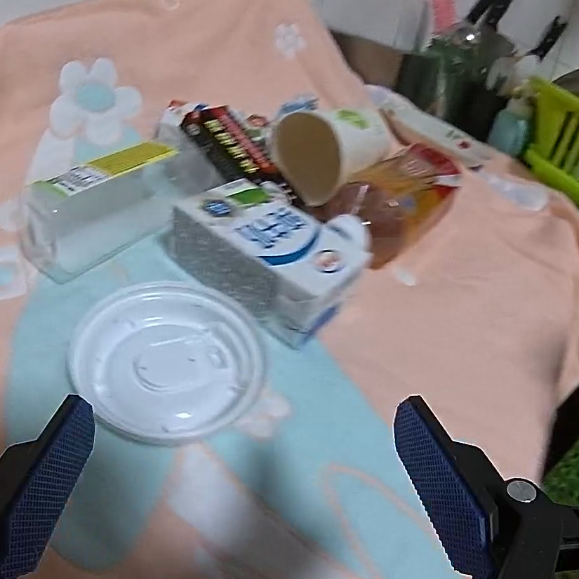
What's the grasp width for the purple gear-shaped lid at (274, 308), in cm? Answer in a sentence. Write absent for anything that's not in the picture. absent
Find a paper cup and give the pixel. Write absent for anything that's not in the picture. (329, 148)
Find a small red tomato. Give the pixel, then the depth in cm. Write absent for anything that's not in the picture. absent
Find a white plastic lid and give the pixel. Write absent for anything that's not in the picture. (168, 362)
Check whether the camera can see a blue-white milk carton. yep
